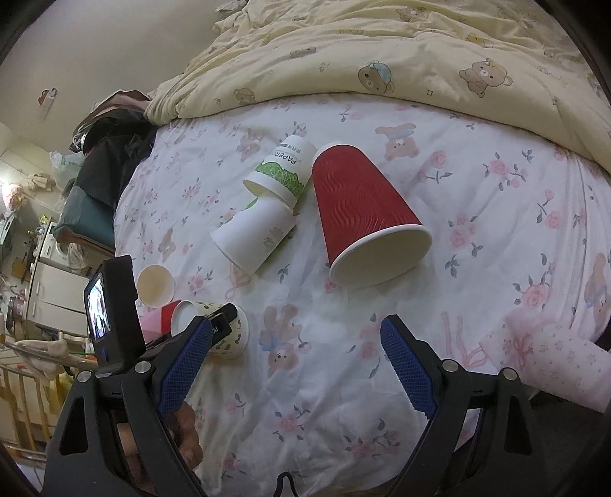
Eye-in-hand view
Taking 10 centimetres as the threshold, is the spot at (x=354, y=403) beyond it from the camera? Yes.
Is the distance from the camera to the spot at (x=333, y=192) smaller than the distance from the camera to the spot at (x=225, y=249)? Yes.
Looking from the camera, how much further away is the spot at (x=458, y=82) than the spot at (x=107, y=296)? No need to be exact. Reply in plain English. by 5 centimetres
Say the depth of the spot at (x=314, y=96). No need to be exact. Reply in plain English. I'd say 33 centimetres.
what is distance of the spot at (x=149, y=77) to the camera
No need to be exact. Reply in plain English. It's about 90 centimetres away.
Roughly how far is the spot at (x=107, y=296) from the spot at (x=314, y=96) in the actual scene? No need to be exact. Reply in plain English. Roughly 40 centimetres.
